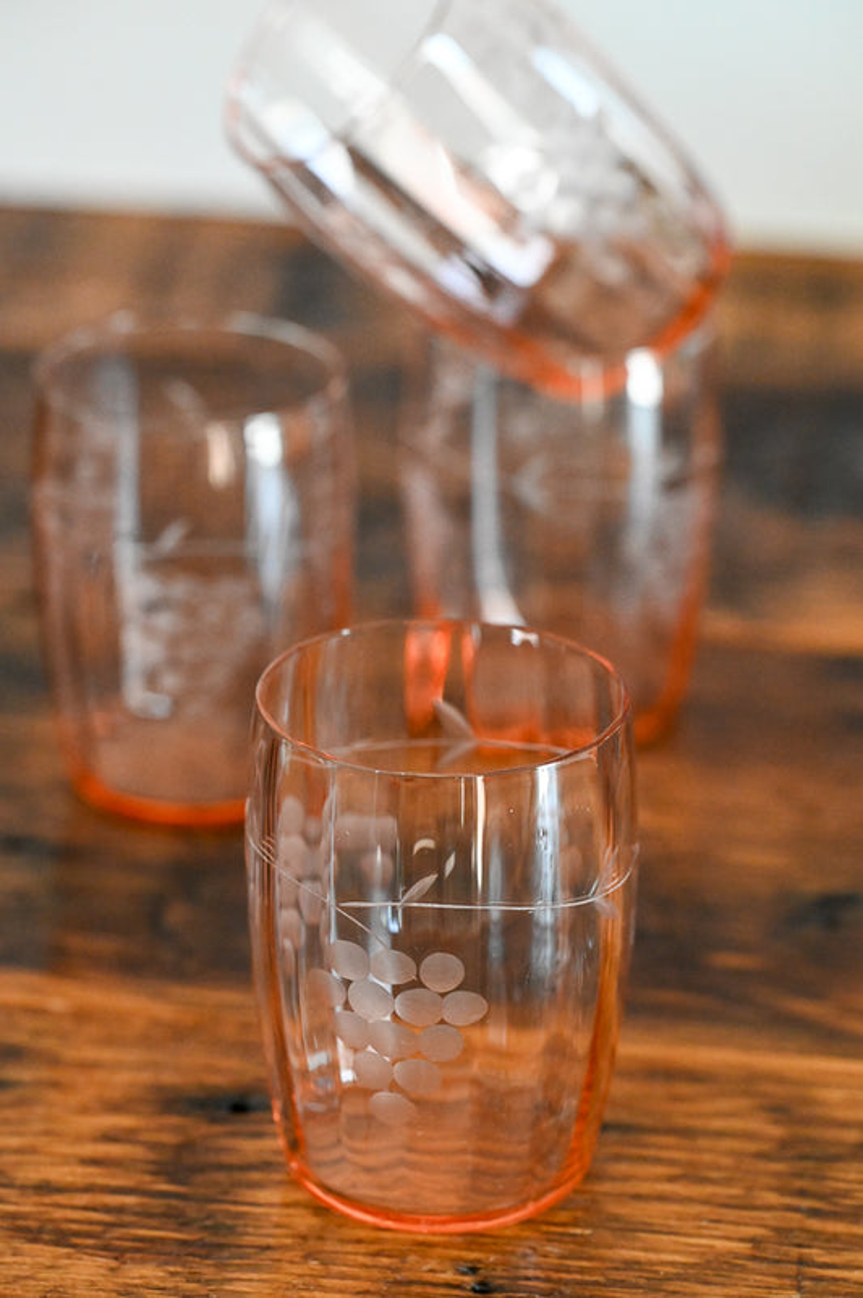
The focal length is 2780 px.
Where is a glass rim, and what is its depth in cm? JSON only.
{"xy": [449, 627], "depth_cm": 51.0}
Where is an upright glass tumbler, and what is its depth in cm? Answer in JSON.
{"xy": [441, 913], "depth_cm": 45.7}
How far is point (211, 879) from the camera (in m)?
0.589
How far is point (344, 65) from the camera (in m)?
0.580
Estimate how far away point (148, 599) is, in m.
0.614
